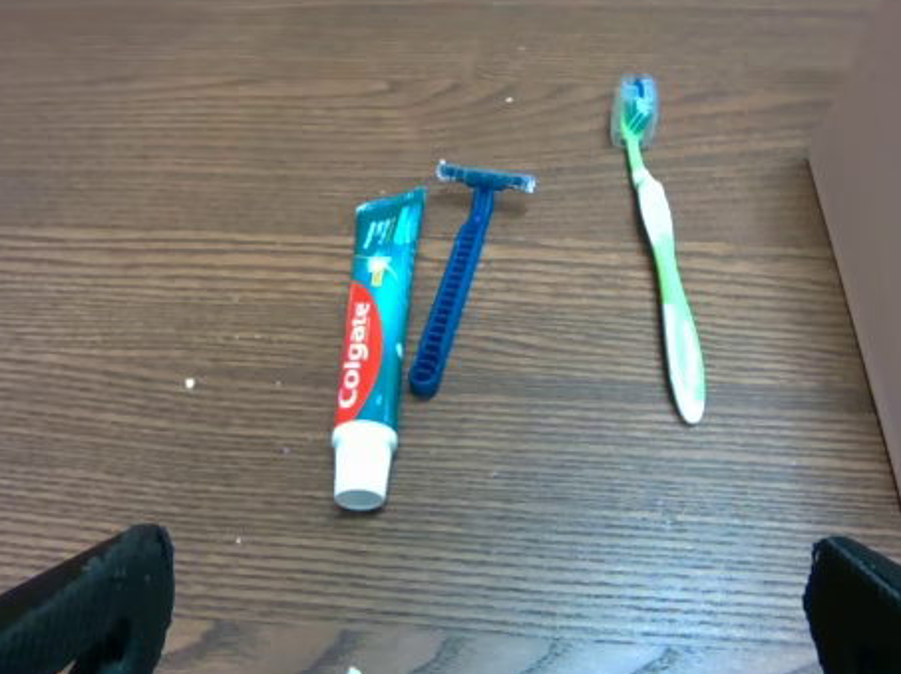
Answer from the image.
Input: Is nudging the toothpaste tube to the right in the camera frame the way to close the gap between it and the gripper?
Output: yes
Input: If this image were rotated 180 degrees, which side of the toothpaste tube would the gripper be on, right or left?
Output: left
